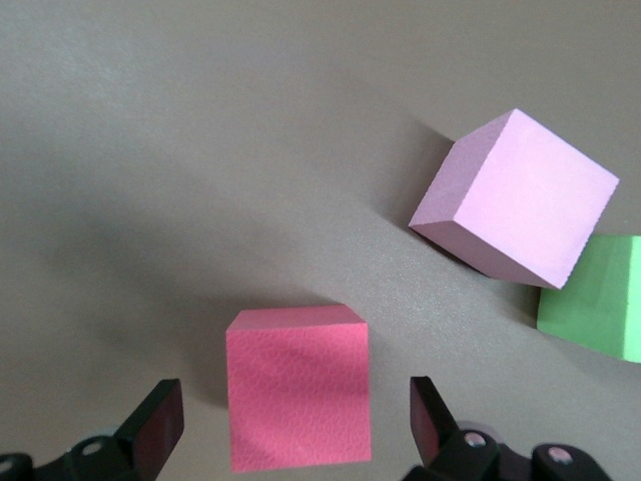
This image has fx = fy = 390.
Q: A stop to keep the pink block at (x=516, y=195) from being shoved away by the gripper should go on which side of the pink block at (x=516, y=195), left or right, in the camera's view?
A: right
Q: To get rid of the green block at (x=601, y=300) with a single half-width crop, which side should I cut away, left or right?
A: right
